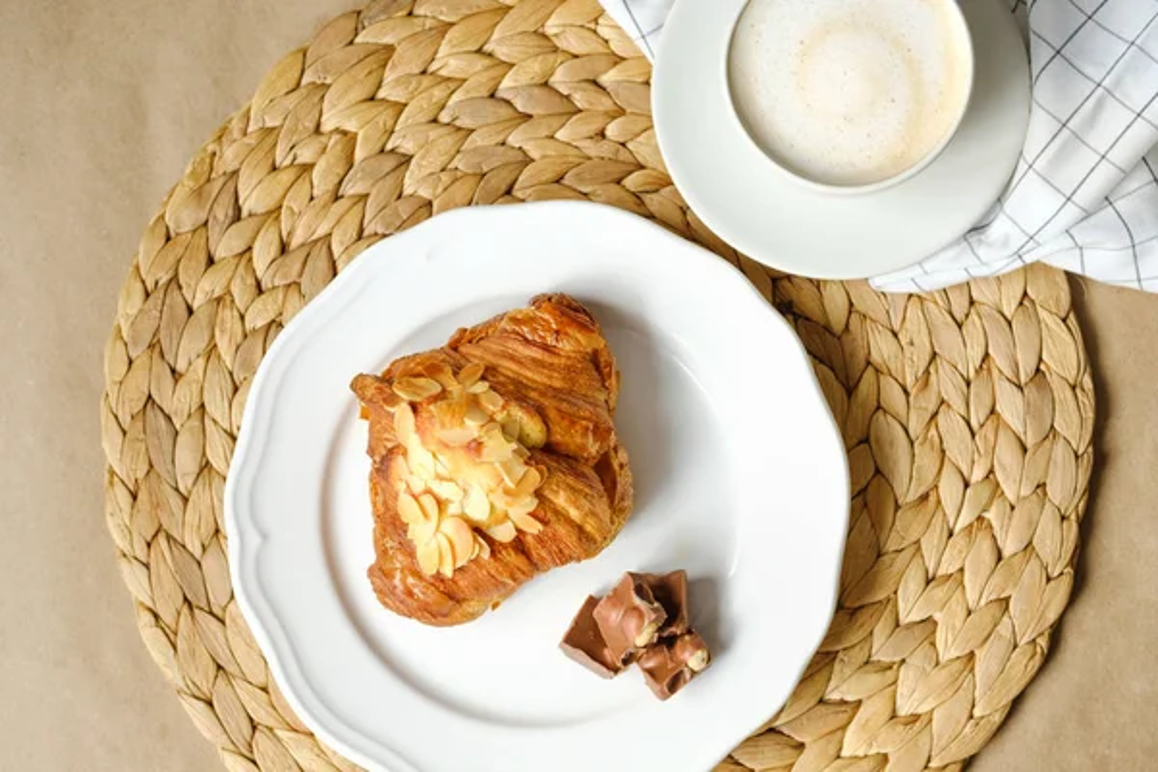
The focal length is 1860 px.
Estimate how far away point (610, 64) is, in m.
0.775
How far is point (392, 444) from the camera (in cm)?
71.6
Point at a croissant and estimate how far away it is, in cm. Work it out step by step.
Position in the image: (495, 462)
Edges: (406, 612), (579, 303)
Size in the image = √((579 − 406)² + (612 − 303)²) = 354 px
Real size ≈ 13.5 cm
Depth = focal length × real size / size in the image = 1860 × 13.5 / 354 = 70.9 cm
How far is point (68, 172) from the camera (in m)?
0.840
